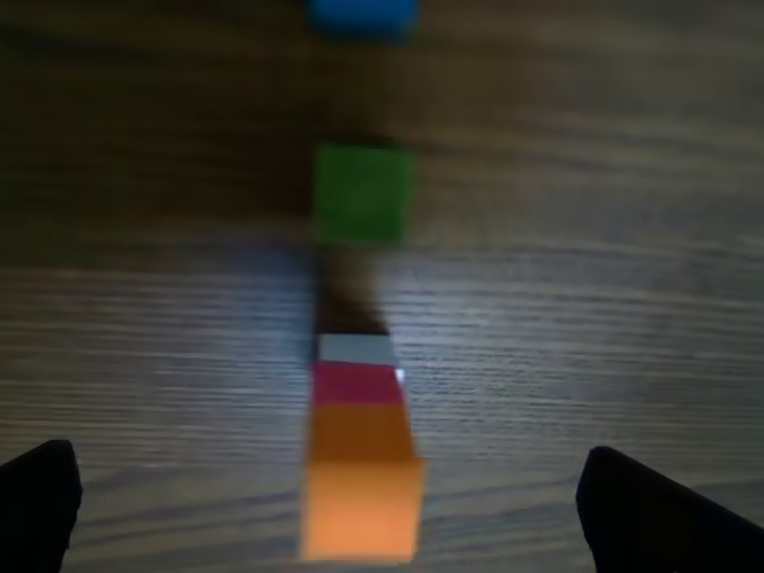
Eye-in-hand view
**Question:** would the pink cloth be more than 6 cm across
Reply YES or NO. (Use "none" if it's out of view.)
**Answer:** none

